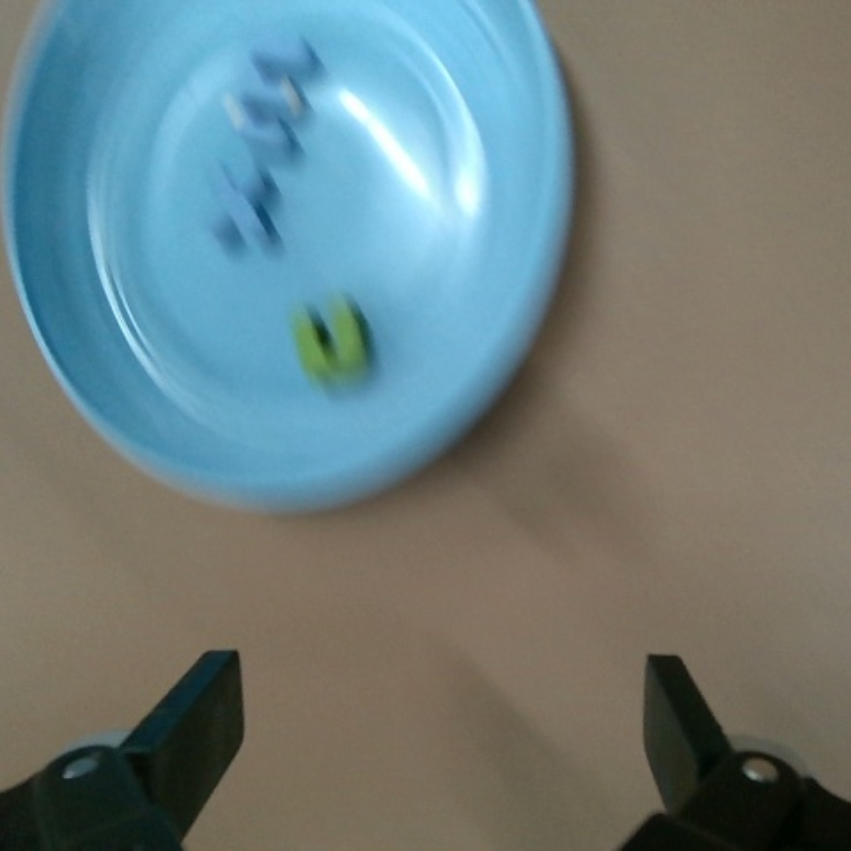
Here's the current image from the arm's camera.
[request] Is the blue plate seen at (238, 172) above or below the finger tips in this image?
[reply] Above
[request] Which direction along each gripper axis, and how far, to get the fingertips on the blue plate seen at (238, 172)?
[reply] Left by 7.5 cm; up by 14.5 cm; forward by 8.4 cm
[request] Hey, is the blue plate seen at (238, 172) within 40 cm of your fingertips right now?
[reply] Yep
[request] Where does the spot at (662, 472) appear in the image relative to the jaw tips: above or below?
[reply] Above
